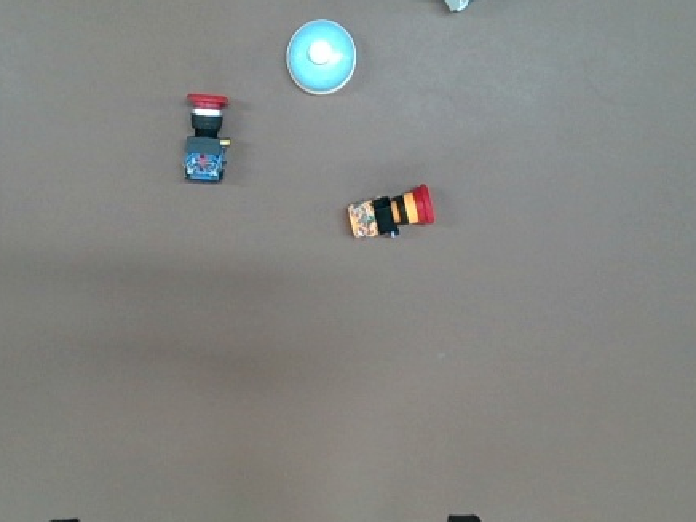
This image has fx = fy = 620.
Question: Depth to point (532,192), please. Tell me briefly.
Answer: 60.7 centimetres from the camera.

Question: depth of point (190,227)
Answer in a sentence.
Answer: The depth is 60.9 centimetres.

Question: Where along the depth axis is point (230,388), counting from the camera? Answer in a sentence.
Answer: It's 63.8 centimetres away.

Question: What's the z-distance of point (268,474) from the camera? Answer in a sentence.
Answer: The camera is 65.4 centimetres from point (268,474).

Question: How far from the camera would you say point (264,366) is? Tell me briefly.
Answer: About 63.4 centimetres.

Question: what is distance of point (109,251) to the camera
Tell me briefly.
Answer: About 61.1 centimetres from the camera.

